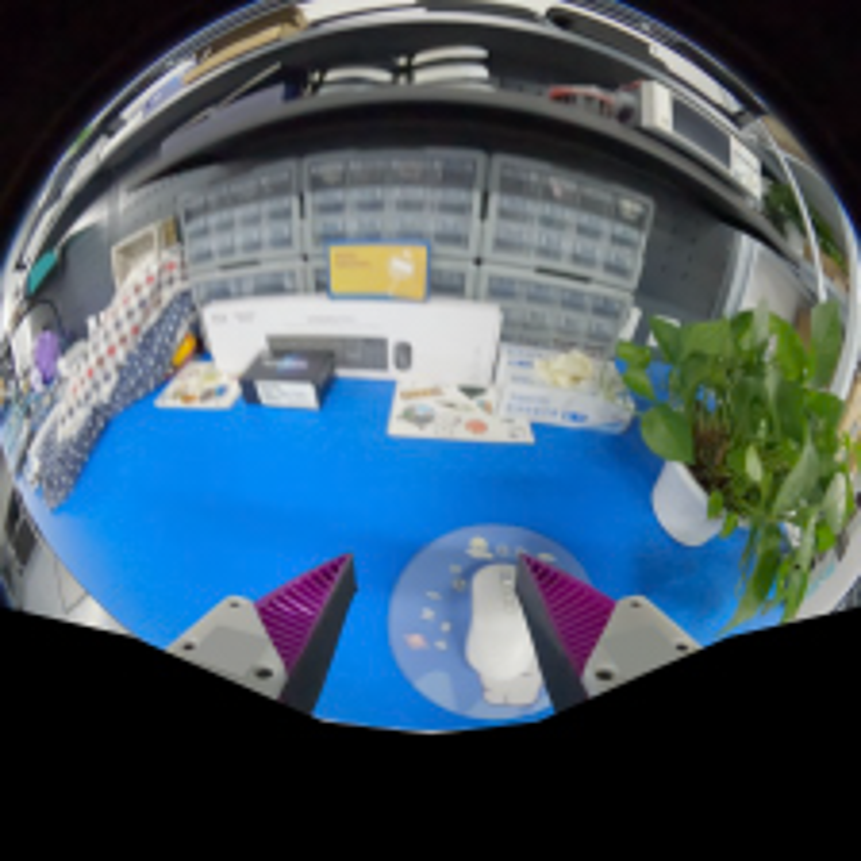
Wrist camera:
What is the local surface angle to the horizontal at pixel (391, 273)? ~88°
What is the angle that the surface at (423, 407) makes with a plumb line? ~89°
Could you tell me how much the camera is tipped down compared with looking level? ~43°
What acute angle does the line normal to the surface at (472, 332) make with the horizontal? ~1°
